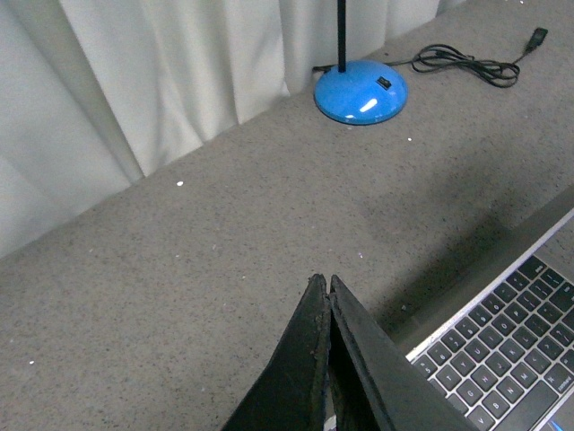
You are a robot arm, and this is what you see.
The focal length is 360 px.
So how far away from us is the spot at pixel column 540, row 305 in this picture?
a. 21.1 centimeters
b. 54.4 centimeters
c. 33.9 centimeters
c. 33.9 centimeters
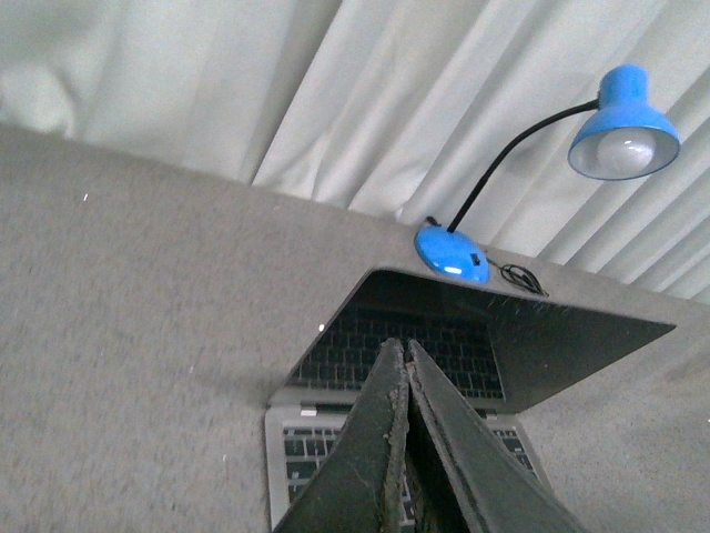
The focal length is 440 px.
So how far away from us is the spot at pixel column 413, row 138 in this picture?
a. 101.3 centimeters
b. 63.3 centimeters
b. 63.3 centimeters
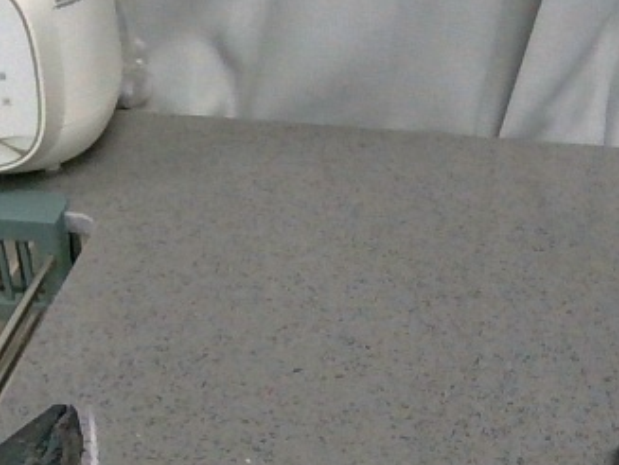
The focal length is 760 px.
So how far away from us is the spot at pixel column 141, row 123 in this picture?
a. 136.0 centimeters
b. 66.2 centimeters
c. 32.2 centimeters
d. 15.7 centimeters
b. 66.2 centimeters
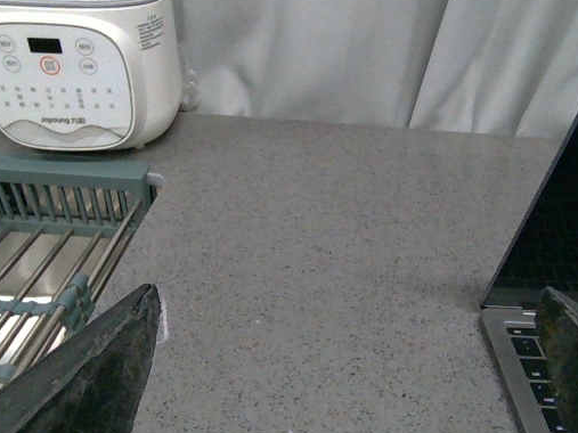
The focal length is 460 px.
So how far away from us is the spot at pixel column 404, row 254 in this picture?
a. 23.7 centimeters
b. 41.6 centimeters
b. 41.6 centimeters
